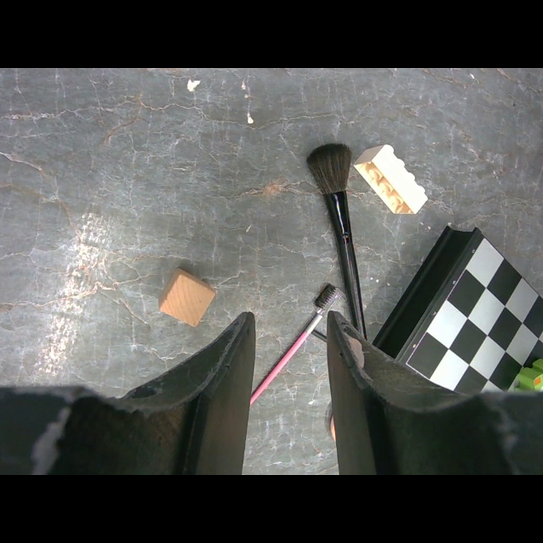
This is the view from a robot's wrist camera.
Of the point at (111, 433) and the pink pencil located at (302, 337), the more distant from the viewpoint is the pink pencil located at (302, 337).
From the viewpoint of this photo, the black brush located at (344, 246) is 32 centimeters away.
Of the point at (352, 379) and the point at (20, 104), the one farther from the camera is the point at (20, 104).
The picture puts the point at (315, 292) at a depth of 33 centimeters.
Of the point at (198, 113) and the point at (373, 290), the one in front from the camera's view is the point at (198, 113).
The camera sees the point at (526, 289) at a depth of 36 centimeters.
